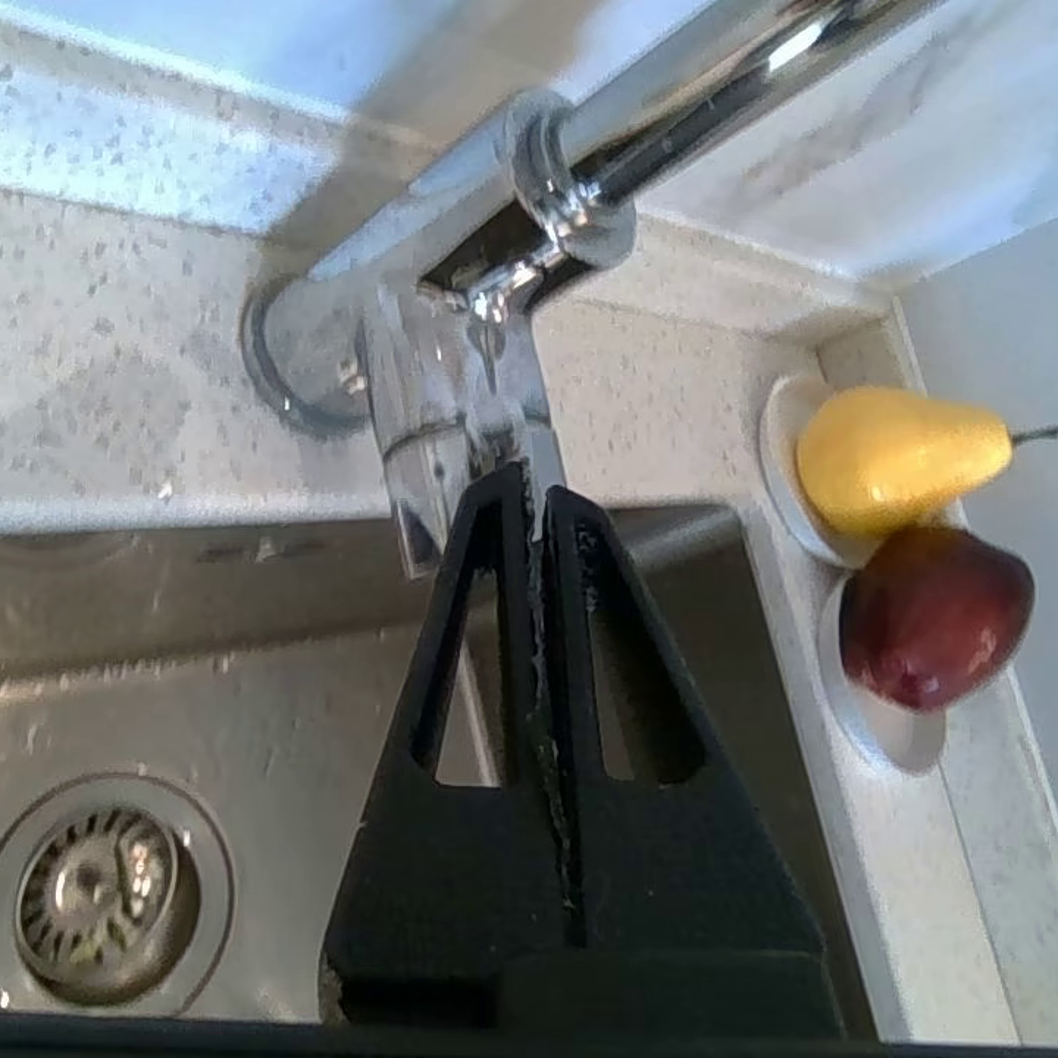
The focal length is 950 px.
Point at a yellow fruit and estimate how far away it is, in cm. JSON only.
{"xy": [898, 450], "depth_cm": 44.2}
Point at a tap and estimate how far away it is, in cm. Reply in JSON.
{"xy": [390, 343], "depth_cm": 24.7}
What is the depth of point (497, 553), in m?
0.12
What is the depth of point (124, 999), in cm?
42.5
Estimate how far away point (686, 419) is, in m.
0.44
